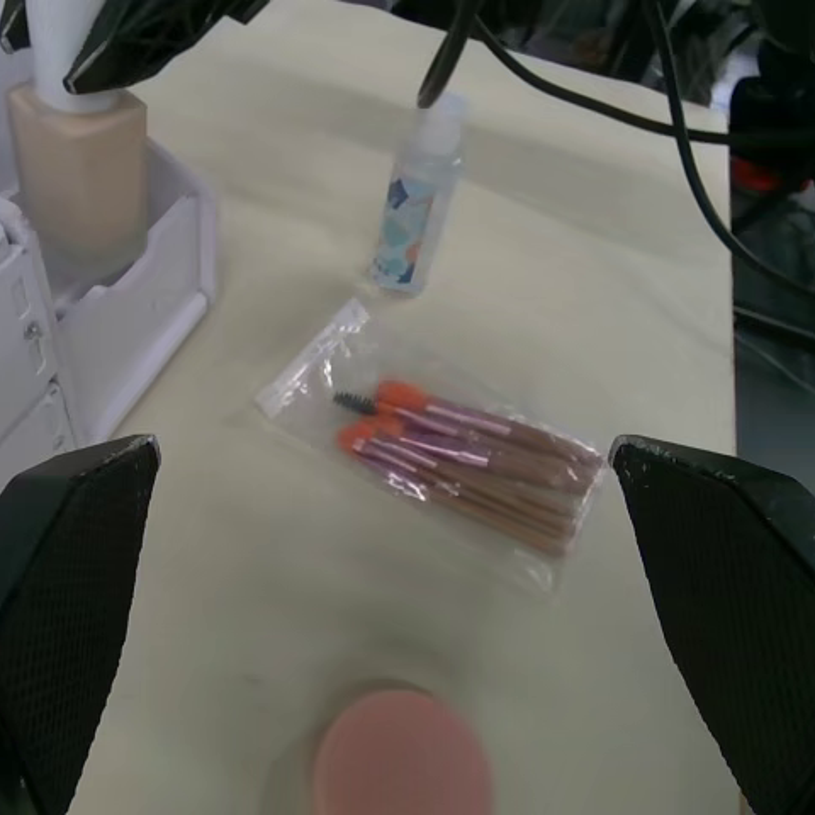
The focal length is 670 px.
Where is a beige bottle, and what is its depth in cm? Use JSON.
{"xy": [80, 145], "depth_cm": 22.1}
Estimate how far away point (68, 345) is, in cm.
22.9
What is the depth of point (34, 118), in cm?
21.6
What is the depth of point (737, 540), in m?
0.071
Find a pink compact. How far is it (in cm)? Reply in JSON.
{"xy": [398, 754], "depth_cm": 20.8}
